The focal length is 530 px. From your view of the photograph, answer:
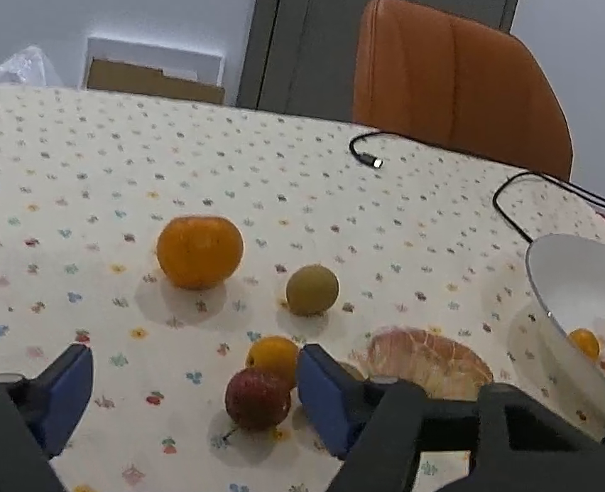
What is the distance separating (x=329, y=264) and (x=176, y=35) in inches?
59.18

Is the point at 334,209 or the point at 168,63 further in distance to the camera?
the point at 168,63

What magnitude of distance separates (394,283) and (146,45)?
151.9cm

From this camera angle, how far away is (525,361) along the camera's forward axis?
0.952 feet

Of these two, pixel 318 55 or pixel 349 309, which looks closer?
pixel 349 309

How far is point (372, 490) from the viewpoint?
6.8cm

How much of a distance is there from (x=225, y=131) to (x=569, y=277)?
0.323 m

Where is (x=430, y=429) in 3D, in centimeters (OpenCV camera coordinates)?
(2.5, 3.4, 9.4)

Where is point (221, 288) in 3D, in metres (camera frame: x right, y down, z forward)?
(-0.043, 0.022, 0.278)

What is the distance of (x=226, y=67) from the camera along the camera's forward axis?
167.2 centimetres

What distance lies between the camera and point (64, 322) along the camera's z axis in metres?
0.223

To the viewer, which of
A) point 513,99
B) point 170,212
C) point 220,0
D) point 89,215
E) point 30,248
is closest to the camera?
point 30,248

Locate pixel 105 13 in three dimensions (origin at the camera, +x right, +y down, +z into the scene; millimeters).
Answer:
(-618, -764, 1516)

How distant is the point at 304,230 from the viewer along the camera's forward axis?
35.5cm

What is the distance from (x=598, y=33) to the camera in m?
1.226

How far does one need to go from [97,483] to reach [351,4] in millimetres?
1704

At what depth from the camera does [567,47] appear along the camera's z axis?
4.520ft

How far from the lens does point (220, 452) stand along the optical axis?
0.190 meters

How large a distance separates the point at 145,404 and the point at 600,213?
0.614 meters

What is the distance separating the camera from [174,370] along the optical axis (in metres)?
0.219

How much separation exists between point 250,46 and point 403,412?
169.3cm

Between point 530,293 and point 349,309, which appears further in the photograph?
point 530,293

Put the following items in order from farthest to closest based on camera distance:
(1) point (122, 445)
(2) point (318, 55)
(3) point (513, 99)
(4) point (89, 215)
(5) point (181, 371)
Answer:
(2) point (318, 55), (3) point (513, 99), (4) point (89, 215), (5) point (181, 371), (1) point (122, 445)
